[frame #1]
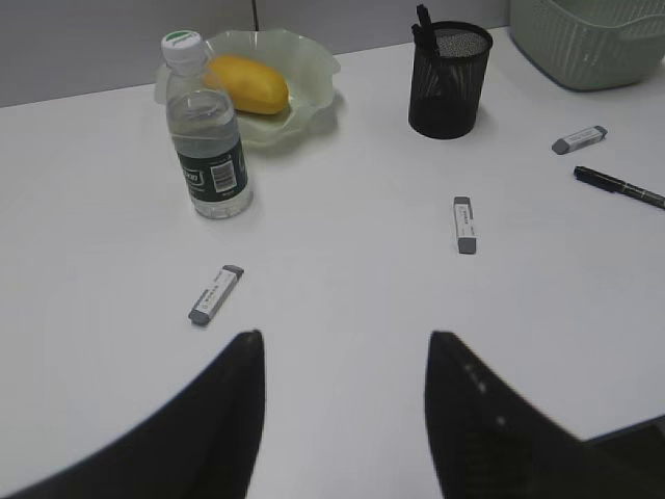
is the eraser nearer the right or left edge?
Right
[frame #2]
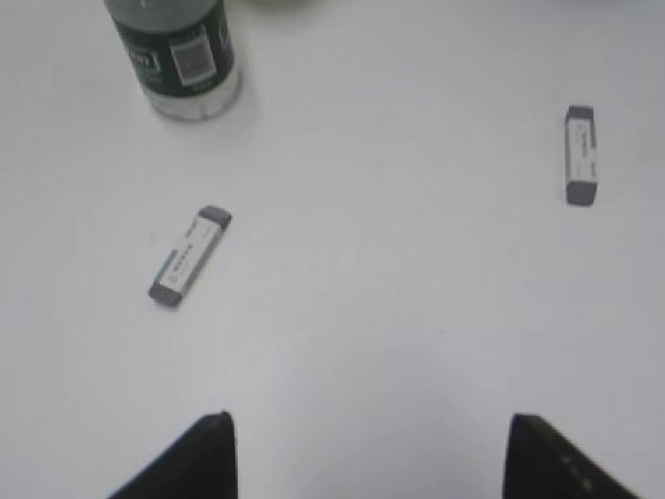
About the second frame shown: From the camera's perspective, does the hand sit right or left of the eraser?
Right
